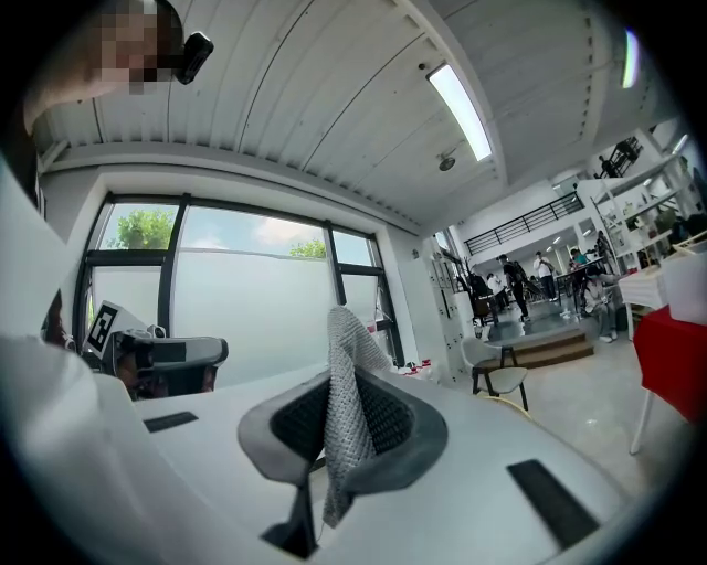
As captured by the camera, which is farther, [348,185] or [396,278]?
[396,278]

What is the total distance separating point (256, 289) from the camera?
1487mm

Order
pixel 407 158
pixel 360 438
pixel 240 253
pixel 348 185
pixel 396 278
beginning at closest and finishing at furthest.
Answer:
1. pixel 360 438
2. pixel 240 253
3. pixel 407 158
4. pixel 348 185
5. pixel 396 278

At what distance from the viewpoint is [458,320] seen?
2.389m

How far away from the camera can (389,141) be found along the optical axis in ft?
4.886

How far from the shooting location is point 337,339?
10.7 centimetres

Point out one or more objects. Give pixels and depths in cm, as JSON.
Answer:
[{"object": "cloth", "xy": [350, 376], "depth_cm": 9.2}]

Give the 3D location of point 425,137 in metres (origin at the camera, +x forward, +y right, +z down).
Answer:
(1.438, 0.896, -1.707)

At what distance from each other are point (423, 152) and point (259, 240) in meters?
2.218

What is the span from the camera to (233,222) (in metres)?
1.488

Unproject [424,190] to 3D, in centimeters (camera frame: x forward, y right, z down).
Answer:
(235.0, 124.7, -155.2)

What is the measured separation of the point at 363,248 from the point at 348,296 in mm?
953

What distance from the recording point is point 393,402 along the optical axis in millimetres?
66

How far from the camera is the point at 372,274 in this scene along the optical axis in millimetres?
2563

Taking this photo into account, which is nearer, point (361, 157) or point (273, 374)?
point (273, 374)

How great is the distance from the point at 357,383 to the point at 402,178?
264.4 cm

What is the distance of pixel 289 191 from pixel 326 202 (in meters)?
0.482

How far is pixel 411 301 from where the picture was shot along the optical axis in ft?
7.482
